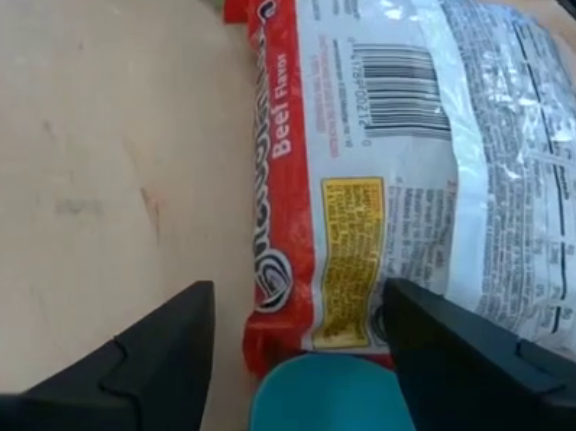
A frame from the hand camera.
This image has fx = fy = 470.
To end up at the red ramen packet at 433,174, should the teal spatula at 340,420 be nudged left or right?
Right.

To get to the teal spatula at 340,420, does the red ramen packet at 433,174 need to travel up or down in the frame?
Down.

